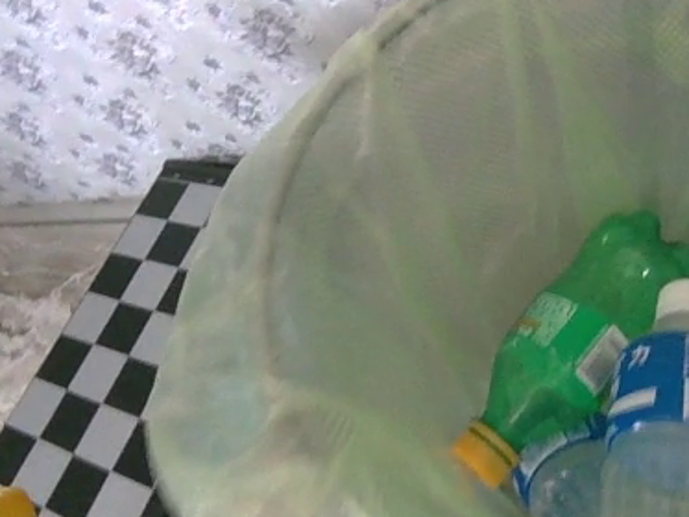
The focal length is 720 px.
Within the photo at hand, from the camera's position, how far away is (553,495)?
1.188 feet

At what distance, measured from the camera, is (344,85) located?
264 mm

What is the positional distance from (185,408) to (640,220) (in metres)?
0.277

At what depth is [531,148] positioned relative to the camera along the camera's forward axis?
334mm

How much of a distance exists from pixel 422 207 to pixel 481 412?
145 mm

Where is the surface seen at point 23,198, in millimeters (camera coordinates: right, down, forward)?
(-344, -65, 792)

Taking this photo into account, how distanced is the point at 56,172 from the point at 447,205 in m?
0.531

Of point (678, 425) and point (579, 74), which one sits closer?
point (678, 425)

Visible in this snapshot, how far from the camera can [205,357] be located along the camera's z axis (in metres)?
0.213

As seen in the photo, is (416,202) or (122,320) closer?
(416,202)

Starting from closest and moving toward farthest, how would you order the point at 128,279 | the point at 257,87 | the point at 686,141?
1. the point at 686,141
2. the point at 257,87
3. the point at 128,279

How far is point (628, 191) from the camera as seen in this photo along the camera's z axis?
0.380 m

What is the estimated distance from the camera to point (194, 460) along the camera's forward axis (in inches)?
7.39

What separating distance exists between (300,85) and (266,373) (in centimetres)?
36.7

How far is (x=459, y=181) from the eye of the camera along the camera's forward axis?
1.038ft

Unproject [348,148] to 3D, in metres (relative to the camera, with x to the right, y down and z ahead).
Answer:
(0.002, -0.040, 0.265)

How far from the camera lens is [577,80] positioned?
1.030 ft

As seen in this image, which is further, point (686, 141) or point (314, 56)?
point (314, 56)

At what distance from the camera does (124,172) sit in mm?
702

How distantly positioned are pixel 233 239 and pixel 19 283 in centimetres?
55.9

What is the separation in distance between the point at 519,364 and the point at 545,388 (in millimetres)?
17

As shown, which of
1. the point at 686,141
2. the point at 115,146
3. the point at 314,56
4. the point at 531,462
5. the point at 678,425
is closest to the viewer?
the point at 678,425

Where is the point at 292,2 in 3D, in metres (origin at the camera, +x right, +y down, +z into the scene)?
(-0.033, -0.167, 0.469)
